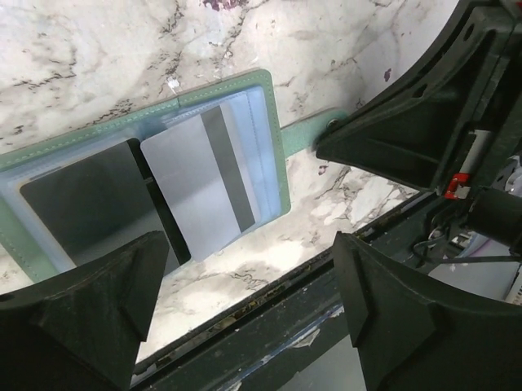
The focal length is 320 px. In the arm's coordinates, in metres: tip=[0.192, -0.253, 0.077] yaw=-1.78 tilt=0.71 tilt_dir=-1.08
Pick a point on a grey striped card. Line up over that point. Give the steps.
Grey striped card: at (200, 183)
Spot straight below the gripper: (204, 200)
Error right in the picture ≈ -0.001 m
Error up in the picture ≈ 0.011 m
Picture right, in the arm's axes = (cos(yaw), sin(yaw)) = (cos(-1.78), sin(-1.78)) = (-0.208, -0.978)
Picture up, in the arm's axes = (-sin(yaw), cos(yaw)) = (0.978, -0.208)
Move = error right × picture right + error up × picture up = -0.001 × (-0.208, -0.978) + 0.011 × (0.978, -0.208) = (0.011, -0.001) m
New position = tip + move = (0.192, -0.253) + (0.011, -0.001) = (0.203, -0.254) m
Distance to move = √(0.011² + (-0.001)²) = 0.011 m
Lined up to begin with (within 0.02 m)? 0.011 < 0.02, so yes
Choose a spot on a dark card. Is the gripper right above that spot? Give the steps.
Dark card: at (89, 199)
Spot straight below the gripper: (204, 200)
Error right in the picture ≈ -0.057 m
Error up in the picture ≈ 0.015 m
Picture right, in the arm's axes = (cos(yaw), sin(yaw)) = (cos(-1.78), sin(-1.78)) = (-0.208, -0.978)
Picture up, in the arm's axes = (-sin(yaw), cos(yaw)) = (0.978, -0.208)
Move = error right × picture right + error up × picture up = -0.057 × (-0.208, -0.978) + 0.015 × (0.978, -0.208) = (0.027, 0.053) m
New position = tip + move = (0.192, -0.253) + (0.027, 0.053) = (0.219, -0.200) m
Distance to move = √(0.027² + 0.053²) = 0.059 m
Lined up (within 0.02 m)? 0.059 ≥ 0.02, so no
